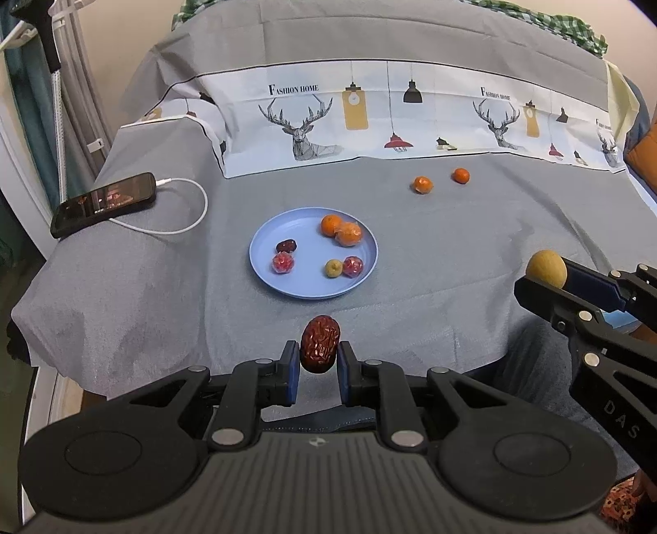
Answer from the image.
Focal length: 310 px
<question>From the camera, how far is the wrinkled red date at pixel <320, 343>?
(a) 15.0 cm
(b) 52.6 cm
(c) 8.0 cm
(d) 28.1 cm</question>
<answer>(a)</answer>
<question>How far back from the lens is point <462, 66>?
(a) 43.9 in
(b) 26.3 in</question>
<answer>(b)</answer>
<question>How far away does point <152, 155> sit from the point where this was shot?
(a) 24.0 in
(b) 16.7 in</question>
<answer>(b)</answer>
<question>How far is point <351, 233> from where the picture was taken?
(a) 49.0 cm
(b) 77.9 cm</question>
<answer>(a)</answer>
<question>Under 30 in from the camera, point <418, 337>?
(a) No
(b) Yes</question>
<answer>(b)</answer>
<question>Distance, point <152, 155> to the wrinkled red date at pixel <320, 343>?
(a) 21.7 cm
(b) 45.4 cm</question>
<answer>(b)</answer>
